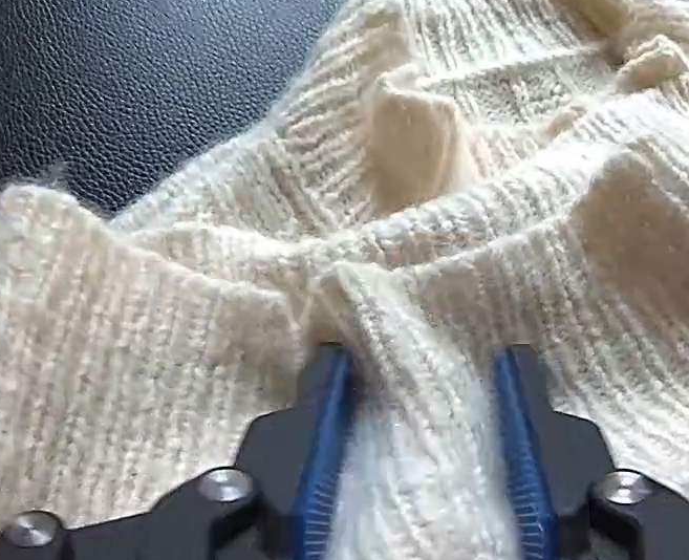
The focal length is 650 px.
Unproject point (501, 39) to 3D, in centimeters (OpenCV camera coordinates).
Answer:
(4.8, -7.4, 18.5)

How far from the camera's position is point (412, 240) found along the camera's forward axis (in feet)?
0.451

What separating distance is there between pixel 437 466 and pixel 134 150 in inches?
4.53

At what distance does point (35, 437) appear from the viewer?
115 millimetres

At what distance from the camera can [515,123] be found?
16.9 centimetres

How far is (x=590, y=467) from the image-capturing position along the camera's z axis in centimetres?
8.8

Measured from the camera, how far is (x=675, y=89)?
0.174 metres

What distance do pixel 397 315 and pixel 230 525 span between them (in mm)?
58

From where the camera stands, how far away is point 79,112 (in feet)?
0.555

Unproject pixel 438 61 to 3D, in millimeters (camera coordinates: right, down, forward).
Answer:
(27, -64, 180)

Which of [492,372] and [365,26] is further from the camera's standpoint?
[365,26]

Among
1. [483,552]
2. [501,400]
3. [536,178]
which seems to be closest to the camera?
[483,552]

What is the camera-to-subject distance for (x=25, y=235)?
12.6cm

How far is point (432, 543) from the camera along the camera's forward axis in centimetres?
9.6

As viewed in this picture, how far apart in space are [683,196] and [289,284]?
8.5cm

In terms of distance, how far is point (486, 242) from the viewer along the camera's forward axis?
134mm

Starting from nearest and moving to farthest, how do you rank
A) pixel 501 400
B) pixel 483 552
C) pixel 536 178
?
pixel 483 552, pixel 501 400, pixel 536 178

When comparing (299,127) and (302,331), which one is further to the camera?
(299,127)

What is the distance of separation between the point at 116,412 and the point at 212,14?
0.412 feet

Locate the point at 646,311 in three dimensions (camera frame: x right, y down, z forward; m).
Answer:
(0.062, 0.008, 0.123)

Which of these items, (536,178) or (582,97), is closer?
(536,178)

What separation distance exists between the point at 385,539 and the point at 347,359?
0.037 meters
